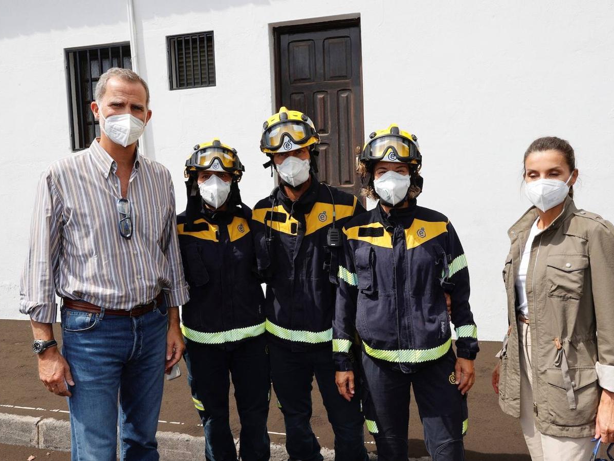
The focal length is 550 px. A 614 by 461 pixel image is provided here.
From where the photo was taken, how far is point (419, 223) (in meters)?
2.99

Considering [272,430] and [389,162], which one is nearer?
[389,162]

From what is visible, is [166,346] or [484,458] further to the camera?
[484,458]

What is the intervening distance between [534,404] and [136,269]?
201 centimetres

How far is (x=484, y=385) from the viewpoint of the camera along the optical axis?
5.06m

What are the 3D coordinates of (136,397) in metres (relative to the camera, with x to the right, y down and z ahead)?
(-0.89, 0.87, 2.89)

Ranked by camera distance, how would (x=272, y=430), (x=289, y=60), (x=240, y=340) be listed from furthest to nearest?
1. (x=289, y=60)
2. (x=272, y=430)
3. (x=240, y=340)

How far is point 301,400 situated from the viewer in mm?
3346

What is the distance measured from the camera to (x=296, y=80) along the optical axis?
678 cm

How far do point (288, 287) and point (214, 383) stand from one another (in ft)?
2.54

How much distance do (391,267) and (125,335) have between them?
1404mm

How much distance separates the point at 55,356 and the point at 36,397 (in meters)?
3.06

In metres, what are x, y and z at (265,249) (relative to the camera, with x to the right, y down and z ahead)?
(-0.25, 0.11, 3.31)

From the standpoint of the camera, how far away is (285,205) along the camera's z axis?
3380 mm

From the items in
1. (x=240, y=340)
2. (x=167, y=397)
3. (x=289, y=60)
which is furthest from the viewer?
(x=289, y=60)

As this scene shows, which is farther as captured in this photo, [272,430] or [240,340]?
[272,430]

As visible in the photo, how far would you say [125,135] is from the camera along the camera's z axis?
279 cm

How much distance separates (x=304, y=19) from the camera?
6444 mm

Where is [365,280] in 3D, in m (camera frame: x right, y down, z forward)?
(0.32, 0.27, 2.97)

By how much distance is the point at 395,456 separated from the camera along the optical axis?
295cm

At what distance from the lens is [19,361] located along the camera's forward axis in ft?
20.9

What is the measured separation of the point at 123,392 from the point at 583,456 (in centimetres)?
226

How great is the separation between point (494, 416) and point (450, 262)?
2099mm
